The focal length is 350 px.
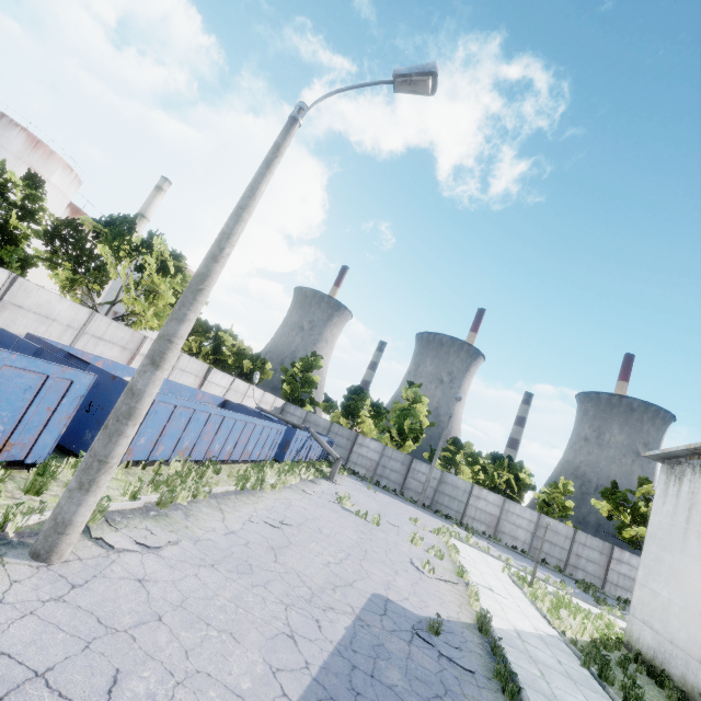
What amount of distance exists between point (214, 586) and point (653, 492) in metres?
42.2

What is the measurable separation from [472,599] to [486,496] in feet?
74.9

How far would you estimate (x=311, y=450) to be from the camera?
26609 mm

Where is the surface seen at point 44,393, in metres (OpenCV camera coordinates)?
(-6.18, 0.87, 7.07)

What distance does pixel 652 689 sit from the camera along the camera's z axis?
11.0 metres

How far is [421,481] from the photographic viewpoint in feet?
108

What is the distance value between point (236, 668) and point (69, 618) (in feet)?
7.19

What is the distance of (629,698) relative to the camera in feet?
29.3

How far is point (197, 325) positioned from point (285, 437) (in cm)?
1102

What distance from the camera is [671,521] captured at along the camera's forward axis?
47.0 ft

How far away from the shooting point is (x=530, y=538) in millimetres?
30219

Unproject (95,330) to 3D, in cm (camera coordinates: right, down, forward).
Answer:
(-1089, -87, 1498)

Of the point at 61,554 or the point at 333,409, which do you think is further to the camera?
the point at 333,409

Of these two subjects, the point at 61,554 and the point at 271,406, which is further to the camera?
the point at 271,406

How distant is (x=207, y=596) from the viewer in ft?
19.4

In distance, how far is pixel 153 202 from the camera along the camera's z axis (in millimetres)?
48969

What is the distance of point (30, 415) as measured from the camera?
6969mm

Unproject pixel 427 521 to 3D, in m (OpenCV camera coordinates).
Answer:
(5.43, 12.06, 24.66)

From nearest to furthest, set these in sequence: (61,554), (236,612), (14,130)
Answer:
(61,554) < (236,612) < (14,130)

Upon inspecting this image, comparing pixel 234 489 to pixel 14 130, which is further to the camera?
pixel 14 130

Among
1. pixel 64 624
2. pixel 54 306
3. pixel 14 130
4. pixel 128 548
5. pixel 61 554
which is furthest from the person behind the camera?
pixel 14 130

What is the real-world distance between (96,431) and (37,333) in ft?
23.0

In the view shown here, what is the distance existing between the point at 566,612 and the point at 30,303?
1004 inches
